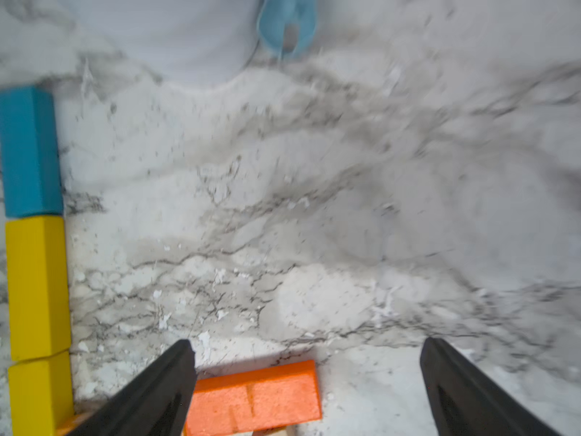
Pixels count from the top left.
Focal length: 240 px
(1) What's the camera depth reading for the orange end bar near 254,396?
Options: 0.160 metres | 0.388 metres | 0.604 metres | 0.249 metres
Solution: 0.160 metres
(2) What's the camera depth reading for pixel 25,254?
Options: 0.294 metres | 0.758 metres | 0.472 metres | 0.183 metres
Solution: 0.183 metres
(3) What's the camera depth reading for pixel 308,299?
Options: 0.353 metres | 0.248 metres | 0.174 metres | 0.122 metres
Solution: 0.174 metres
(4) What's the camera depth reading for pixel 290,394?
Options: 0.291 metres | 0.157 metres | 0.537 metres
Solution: 0.157 metres
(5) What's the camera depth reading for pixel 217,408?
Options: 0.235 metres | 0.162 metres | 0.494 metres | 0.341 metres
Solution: 0.162 metres
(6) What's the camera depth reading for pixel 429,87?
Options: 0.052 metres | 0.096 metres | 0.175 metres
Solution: 0.175 metres
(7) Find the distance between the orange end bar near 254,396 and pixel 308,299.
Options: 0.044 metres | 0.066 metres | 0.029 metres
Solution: 0.066 metres
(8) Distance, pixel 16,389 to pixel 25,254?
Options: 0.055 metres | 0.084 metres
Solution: 0.084 metres
